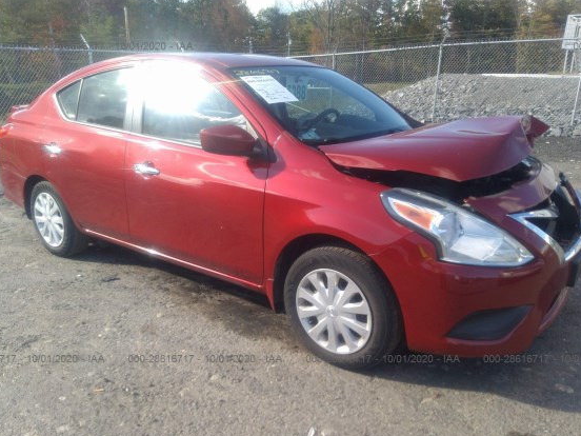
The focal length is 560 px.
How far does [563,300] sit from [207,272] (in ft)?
7.07

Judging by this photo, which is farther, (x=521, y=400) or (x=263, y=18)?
(x=263, y=18)

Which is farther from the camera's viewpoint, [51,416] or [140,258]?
[140,258]

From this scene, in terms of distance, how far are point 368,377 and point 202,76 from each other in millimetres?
2163

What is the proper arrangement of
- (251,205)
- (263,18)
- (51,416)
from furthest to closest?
(263,18)
(251,205)
(51,416)

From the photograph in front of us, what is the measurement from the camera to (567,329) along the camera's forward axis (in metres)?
3.45

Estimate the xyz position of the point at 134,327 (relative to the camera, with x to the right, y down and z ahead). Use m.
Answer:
(-1.02, 0.71, 3.64)

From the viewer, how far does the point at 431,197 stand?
2.79 meters

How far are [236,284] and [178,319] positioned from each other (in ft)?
1.53

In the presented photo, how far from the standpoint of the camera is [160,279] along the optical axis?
4401 millimetres

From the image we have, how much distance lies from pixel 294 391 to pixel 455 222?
1.19m

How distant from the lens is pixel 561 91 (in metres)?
16.3

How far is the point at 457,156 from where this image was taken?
2.78 m

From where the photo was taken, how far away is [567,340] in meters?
3.32

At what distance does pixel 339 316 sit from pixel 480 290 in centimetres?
77

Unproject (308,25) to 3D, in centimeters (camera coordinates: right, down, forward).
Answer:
(103, -1066, 3139)

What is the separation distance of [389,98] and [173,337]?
54.3ft

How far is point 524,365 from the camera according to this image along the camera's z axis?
10.1 ft

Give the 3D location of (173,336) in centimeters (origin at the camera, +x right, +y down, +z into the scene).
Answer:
(-73, 74, 350)

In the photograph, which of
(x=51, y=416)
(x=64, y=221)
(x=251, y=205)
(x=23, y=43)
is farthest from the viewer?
(x=23, y=43)

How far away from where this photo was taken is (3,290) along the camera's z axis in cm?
427

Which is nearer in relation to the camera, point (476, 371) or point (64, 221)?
point (476, 371)

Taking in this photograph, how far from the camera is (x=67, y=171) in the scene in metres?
4.42
